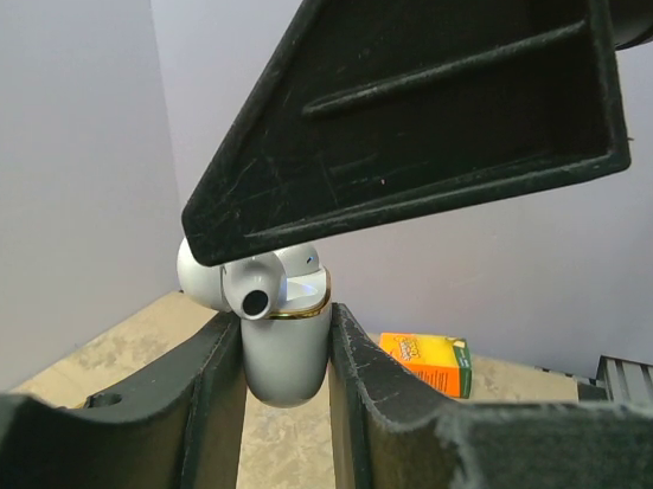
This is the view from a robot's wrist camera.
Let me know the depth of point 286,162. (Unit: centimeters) Roughly 8.7 centimeters.
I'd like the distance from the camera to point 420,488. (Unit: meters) Roughly 0.040 meters.
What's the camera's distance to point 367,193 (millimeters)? Roughly 88 millimeters.
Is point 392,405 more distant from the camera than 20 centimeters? No.
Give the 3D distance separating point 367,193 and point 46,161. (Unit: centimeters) Roughly 68.4 centimeters.
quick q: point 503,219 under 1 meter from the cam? Yes.
